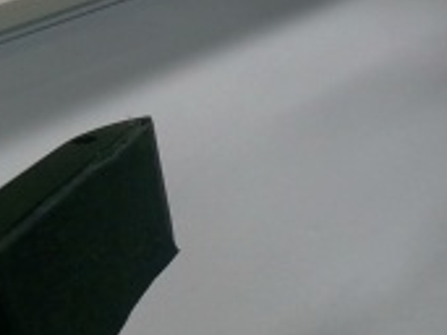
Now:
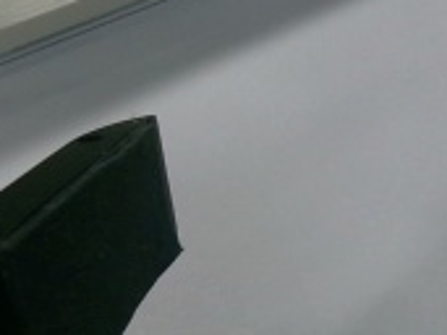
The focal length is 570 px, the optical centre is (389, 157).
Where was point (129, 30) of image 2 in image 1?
[73, 35]
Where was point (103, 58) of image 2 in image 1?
[40, 67]
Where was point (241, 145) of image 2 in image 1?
[197, 167]
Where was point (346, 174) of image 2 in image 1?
[315, 201]
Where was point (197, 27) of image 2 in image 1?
[150, 34]
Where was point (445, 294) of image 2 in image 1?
out of view
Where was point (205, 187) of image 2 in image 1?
hidden
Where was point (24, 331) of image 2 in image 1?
on the gripper
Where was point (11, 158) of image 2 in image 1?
out of view
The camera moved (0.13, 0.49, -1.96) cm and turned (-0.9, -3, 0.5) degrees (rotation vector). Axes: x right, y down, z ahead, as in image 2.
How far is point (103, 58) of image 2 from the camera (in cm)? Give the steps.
Same point in image 1: (40, 67)
Lens distortion: small
With the camera's turn undone = (40, 67) rotated by (0.9, 3, -0.5) degrees = (78, 63)
Parallax in x = 78 - 103 = -25 px
Pixels from centre = 78 - 389 = -311 px
Depth = (focal length * move right - pixels from centre * move ahead) / parallax = (570 * 0.13 - (-311) * (-1.96)) / (-25) = (74.1 - 609.56) / (-25) = -535.46 / (-25) = 21.4 cm
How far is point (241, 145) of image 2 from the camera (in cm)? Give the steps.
Same point in image 1: (197, 167)
Lens distortion: small
With the camera's turn undone = (197, 167) rotated by (0.9, 3, -0.5) degrees = (230, 159)
Parallax in y = 159 - 145 = 14 px
Pixels from centre = 159 - 157 = 2 px
Depth = (focal length * move down - pixels from centre * move ahead) / parallax = (570 * 0.49 - 2 * (-1.96)) / 14 = (279.3 - (-3.92)) / 14 = 283.22 / 14 = 20.2 cm
